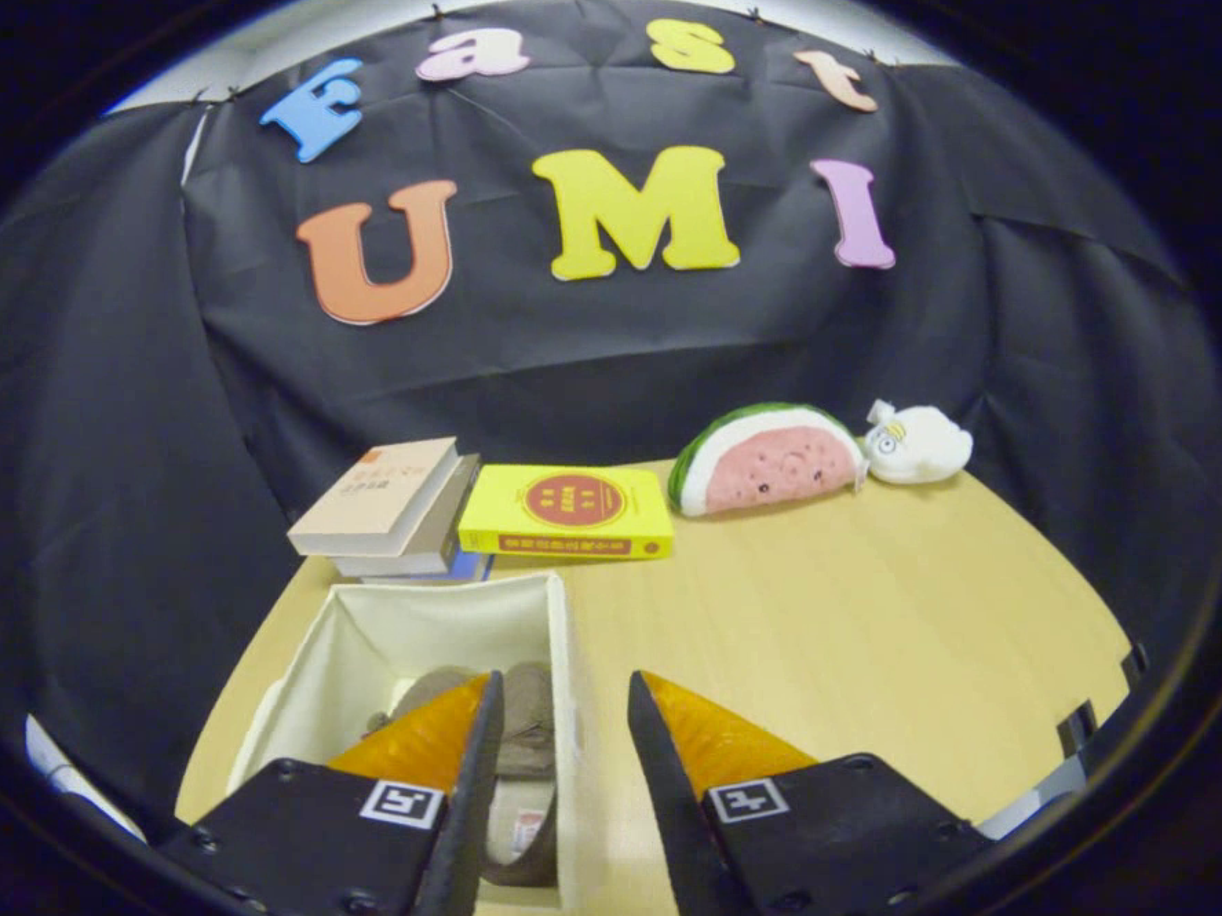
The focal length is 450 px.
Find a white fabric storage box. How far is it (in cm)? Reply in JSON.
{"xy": [390, 631], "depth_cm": 32.2}
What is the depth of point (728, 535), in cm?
56.8
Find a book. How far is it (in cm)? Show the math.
Position in the image: (543, 510)
Edges: (467, 508), (669, 514)
Size in pixels = √((669 - 467)² + (514 - 508)²) = 202 px
True size ≈ 26.2 cm
Depth = focal length × true size / size in pixels = 450 × 26.2 / 202 = 58.4 cm
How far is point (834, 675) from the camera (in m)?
0.327
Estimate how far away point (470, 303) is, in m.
0.752
